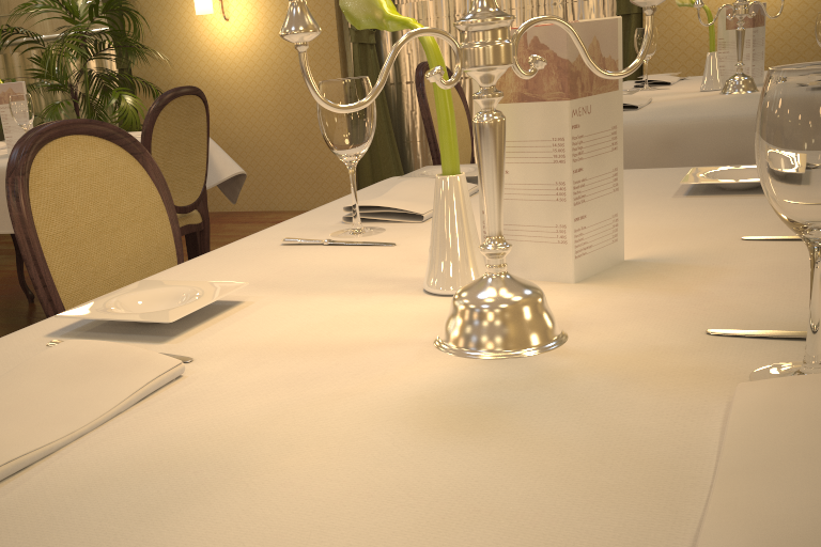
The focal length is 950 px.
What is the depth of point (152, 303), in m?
1.06
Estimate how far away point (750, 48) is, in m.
3.24
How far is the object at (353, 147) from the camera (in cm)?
141.8
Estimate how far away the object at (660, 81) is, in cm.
385.5
